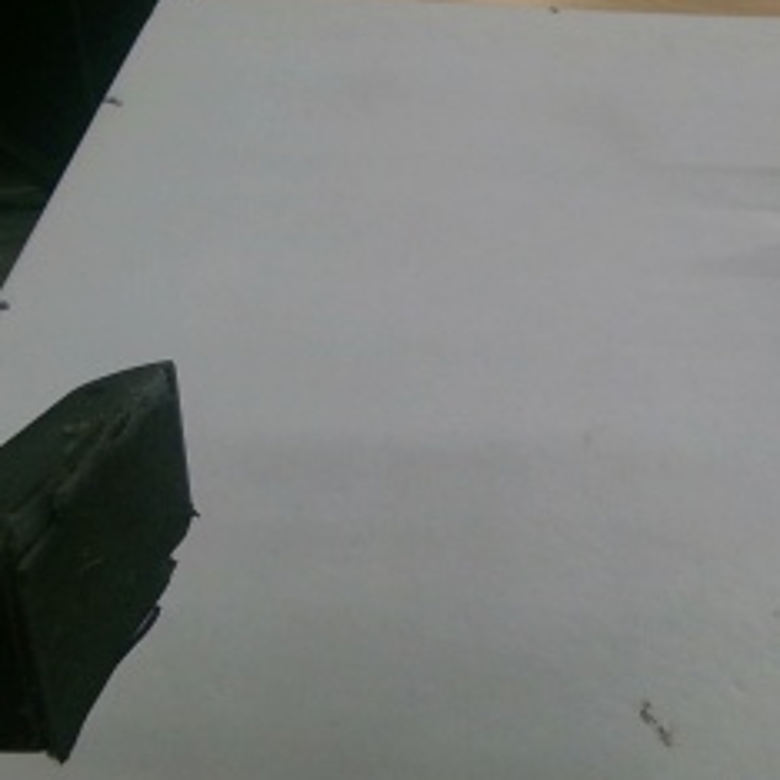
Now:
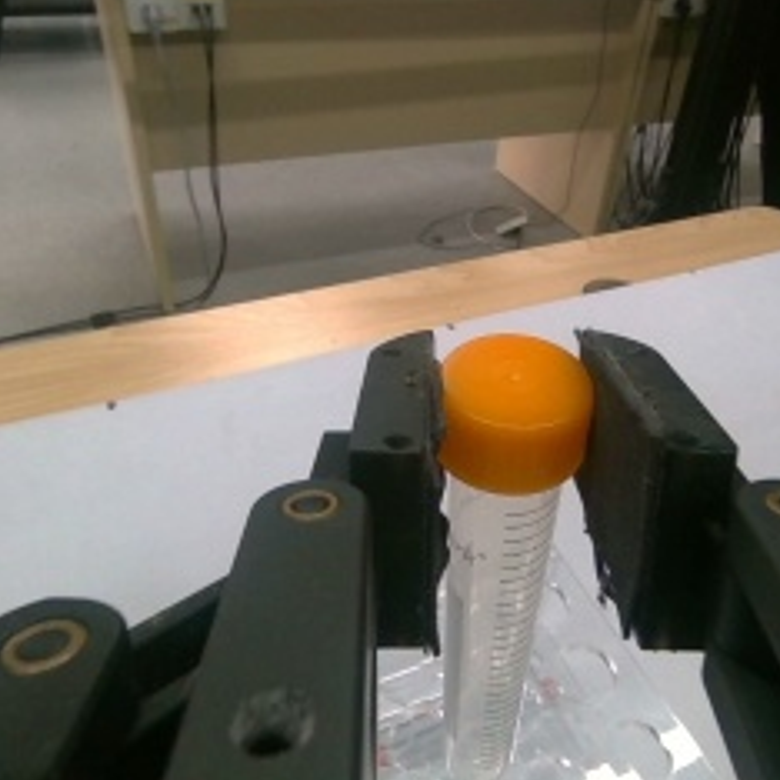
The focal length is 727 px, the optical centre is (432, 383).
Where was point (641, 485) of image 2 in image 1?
on the gripper
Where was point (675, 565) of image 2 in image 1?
on the gripper
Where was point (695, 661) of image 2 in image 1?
out of view
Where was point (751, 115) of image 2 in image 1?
out of view
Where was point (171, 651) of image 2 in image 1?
on the gripper
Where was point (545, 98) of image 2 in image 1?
out of view
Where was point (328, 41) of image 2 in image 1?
out of view
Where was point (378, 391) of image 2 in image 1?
on the gripper
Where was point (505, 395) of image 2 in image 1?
out of view
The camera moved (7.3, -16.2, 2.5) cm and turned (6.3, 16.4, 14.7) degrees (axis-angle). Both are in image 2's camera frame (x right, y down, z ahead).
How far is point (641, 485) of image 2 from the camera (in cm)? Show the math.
Same point in image 1: it moves with the camera, so can't triangulate
Depth by eye ≈ 7.8 cm
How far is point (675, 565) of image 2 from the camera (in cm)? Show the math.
Same point in image 1: it moves with the camera, so can't triangulate
Depth by eye ≈ 8.0 cm
